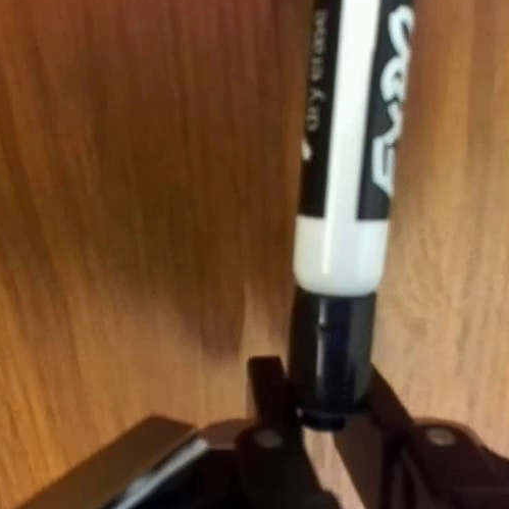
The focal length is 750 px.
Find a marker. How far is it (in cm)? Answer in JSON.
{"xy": [360, 34], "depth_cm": 12.5}
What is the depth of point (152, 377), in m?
0.192
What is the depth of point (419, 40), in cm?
15.6
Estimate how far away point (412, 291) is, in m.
0.182
